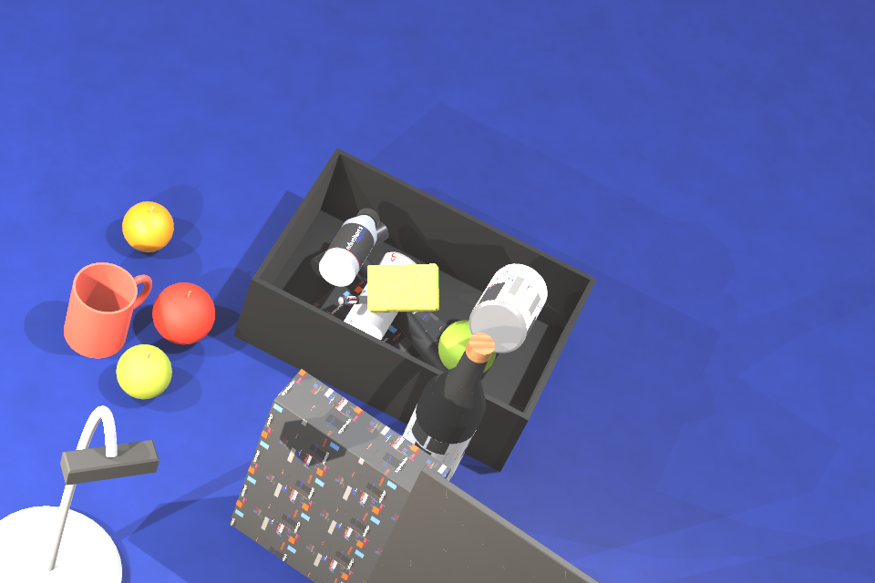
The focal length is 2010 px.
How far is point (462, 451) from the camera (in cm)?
238.8
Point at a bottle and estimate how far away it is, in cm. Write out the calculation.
Location: (350, 249)
Opposite edges: (336, 237), (367, 256)
Size in the image = sqrt((367 - 336)^2 + (256 - 237)^2) = 36 px
True size ≈ 4.6 cm
Depth = focal length * true size / size in the image = 2010 * 4.6 / 36 = 256.8 cm
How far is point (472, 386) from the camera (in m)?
2.304
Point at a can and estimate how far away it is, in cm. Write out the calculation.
Location: (509, 306)
Opposite edges: (484, 292), (533, 322)
Size in the image = sqrt((533 - 484)^2 + (322 - 292)^2) = 57 px
True size ≈ 7.1 cm
Depth = focal length * true size / size in the image = 2010 * 7.1 / 57 = 250.4 cm
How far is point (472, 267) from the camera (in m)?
2.678
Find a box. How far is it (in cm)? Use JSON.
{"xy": [326, 484], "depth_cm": 223.0}
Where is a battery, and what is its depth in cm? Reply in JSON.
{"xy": [353, 300], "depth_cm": 251.5}
